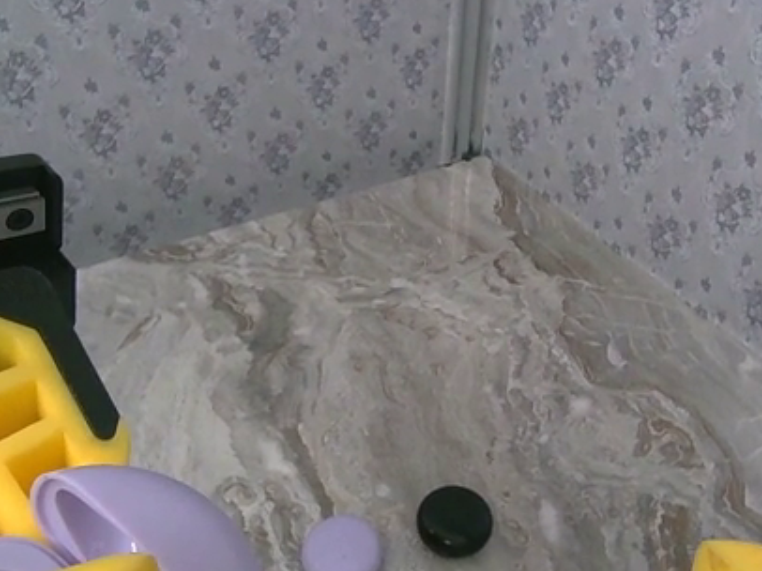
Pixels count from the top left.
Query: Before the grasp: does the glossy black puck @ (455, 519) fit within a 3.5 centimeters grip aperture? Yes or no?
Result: No.
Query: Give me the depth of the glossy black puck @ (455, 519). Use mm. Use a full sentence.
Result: From the lens, the glossy black puck @ (455, 519) is about 468 millimeters away.
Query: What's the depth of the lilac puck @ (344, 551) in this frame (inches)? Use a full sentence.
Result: The lilac puck @ (344, 551) appears at a camera distance of 17.6 inches.
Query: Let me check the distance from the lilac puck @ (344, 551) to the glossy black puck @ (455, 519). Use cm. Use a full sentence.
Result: The segment joining the lilac puck @ (344, 551) and the glossy black puck @ (455, 519) has a length of 7.3 centimeters.
